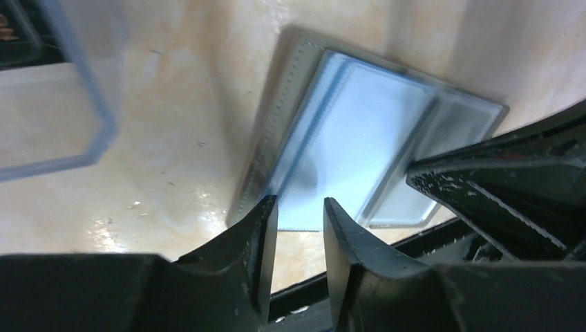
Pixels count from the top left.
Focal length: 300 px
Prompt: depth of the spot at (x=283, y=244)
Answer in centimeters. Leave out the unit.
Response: 18.4

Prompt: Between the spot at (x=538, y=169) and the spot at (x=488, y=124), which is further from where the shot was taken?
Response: spot at (x=488, y=124)

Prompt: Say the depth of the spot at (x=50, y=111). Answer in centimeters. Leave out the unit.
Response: 9.6

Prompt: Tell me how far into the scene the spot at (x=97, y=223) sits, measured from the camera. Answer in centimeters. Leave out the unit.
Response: 12.6

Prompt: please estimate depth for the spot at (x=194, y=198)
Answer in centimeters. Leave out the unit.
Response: 13.8

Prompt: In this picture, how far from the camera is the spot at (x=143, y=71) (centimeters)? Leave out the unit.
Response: 10.0

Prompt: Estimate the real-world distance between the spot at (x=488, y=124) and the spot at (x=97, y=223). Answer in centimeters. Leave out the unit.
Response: 22.4

